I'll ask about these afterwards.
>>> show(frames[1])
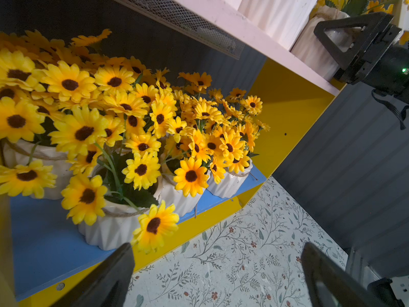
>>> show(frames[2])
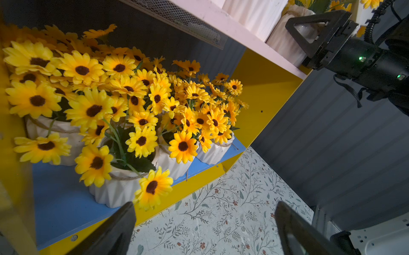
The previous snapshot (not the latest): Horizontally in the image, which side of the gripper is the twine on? Left
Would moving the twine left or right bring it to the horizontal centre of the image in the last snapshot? Right
